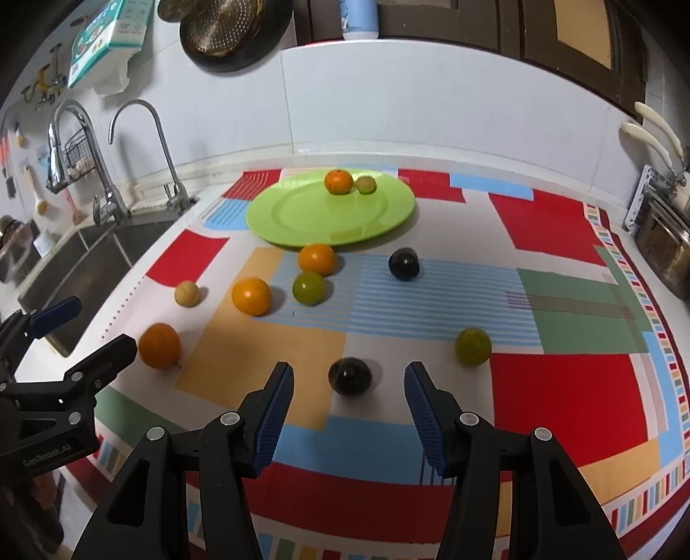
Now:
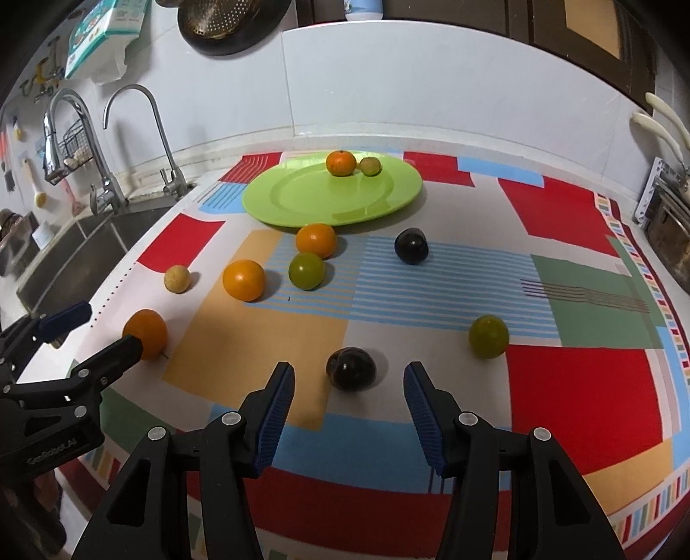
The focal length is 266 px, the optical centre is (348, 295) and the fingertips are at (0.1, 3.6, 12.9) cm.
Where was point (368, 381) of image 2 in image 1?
[365, 387]
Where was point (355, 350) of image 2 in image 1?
[354, 359]
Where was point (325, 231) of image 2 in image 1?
[325, 251]
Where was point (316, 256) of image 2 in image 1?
[317, 275]
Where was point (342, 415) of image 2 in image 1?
[343, 417]
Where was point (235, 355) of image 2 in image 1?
[244, 364]
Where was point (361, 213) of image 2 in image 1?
[358, 232]
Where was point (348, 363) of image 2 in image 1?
[348, 371]
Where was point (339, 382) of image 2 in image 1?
[340, 388]
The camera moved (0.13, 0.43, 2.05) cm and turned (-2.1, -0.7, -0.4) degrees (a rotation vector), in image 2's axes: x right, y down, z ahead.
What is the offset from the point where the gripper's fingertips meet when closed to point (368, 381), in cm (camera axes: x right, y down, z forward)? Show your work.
Match in image 1: (365, 387)
Lens distortion: small
Without the rotation = (365, 387) rotated by (2.1, 0.7, 0.4) degrees = (367, 376)
Parallax in y = 376 − 381 = -5 px, too small to triangulate
Estimated depth ≈ 13.6 cm
Right of the camera ≈ 1.0 cm
Down from the camera ≈ 4.6 cm
From the fingertips = (right, down, depth) − fingertips = (1.0, 4.6, 13.6) − (0.1, 3.6, 12.9) = (0.9, 1.0, 0.7) cm
Between the fingers? maybe
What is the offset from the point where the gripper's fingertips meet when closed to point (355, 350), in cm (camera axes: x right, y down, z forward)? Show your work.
Match in image 1: (354, 359)
Lens distortion: small
Without the rotation = (354, 359) rotated by (2.1, 0.7, 0.4) degrees = (357, 349)
Parallax in x = 357 − 355 = 2 px, too small to triangulate
Estimated depth ≈ 14.1 cm
Right of the camera = (x − centre x) × depth / focal length = (355 − 348) × 14.1 / 266 = 0.4 cm
Down from the camera = (y − centre y) × depth / focal length = (350 − 295) × 14.1 / 266 = 2.9 cm
From the fingertips = (right, down, depth) − fingertips = (0.4, 2.9, 14.1) − (0.1, 3.6, 12.9) = (0.3, -0.7, 1.2) cm
Between the fingers? maybe
